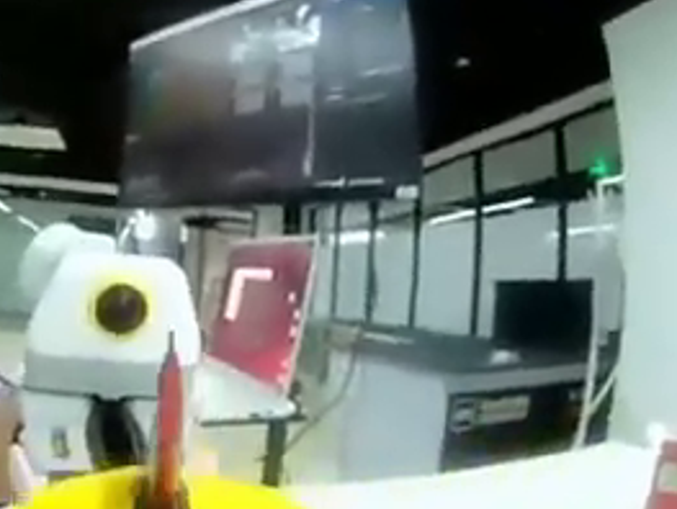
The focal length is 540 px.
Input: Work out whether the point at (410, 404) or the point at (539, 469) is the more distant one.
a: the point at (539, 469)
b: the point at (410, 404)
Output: b
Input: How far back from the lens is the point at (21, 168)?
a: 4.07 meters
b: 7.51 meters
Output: a
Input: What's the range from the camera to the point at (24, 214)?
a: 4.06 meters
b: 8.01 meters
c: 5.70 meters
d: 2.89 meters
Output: a
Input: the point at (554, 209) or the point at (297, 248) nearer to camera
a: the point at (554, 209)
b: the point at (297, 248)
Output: b
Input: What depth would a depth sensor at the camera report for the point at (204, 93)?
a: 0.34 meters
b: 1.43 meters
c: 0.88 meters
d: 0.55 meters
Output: c
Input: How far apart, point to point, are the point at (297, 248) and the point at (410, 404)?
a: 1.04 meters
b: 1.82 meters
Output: b
